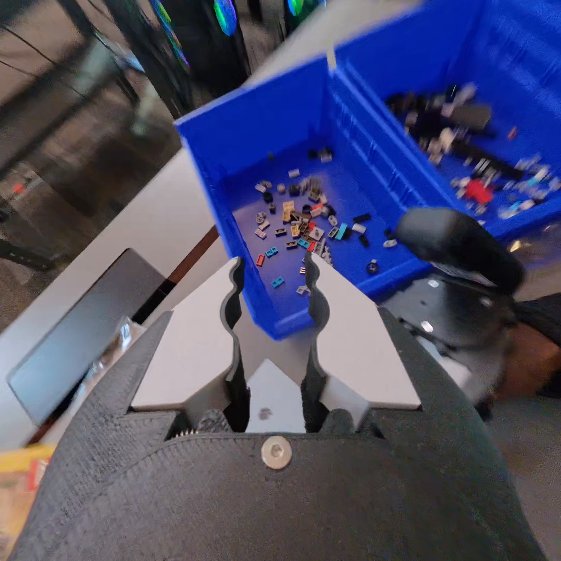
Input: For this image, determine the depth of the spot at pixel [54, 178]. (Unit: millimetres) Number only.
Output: 1616
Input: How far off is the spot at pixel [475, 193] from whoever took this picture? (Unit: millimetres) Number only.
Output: 322
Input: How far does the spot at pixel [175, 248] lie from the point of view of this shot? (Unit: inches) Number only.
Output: 14.9
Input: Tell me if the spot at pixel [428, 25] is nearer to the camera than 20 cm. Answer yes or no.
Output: No.
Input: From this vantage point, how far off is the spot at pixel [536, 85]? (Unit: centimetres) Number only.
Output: 31.0
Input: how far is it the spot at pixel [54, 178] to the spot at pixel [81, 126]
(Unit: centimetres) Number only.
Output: 44.8
